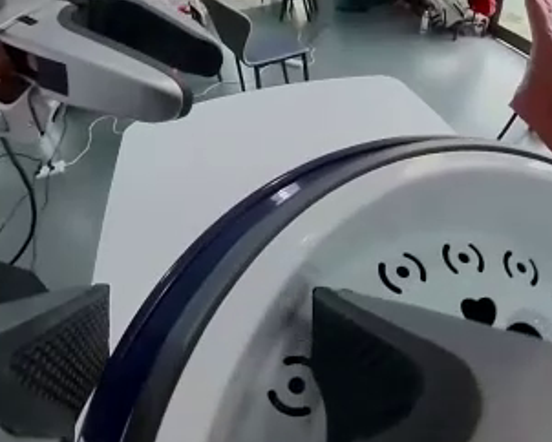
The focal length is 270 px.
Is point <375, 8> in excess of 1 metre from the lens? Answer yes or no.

yes

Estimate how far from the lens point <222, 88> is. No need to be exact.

around 1.9 metres

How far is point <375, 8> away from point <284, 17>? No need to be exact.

around 1.1 metres

